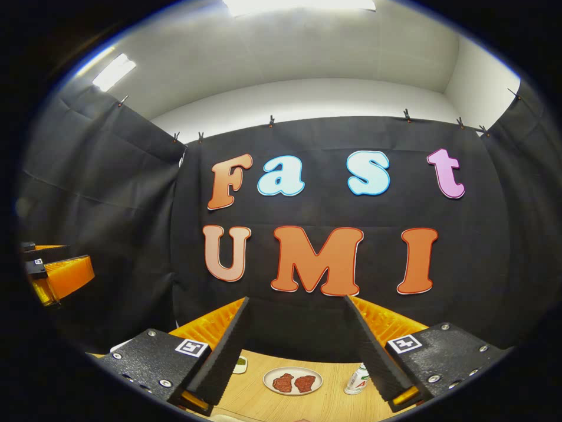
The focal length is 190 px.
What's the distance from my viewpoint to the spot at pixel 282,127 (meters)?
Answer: About 0.948 m
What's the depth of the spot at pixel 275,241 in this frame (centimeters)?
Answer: About 77.5 cm
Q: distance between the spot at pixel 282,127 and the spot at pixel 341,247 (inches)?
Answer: About 30.0 in
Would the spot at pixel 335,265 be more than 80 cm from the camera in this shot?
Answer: Nope
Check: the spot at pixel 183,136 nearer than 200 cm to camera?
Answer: Yep
